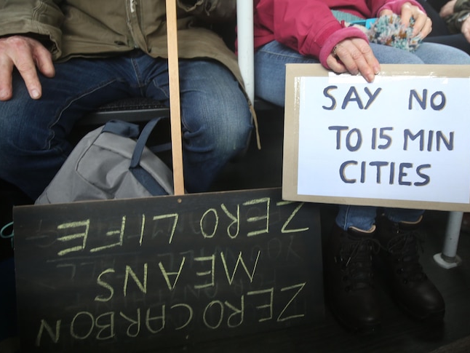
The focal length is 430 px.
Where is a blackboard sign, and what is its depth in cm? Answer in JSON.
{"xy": [164, 269], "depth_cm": 95.0}
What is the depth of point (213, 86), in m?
1.056
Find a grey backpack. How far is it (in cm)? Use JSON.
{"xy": [110, 167], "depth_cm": 96.1}
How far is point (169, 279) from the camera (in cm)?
95.8
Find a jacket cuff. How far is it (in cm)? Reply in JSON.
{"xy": [337, 40], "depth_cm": 88.2}
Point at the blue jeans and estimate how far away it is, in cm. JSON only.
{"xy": [385, 56], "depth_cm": 102.8}
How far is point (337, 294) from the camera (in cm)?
111.1
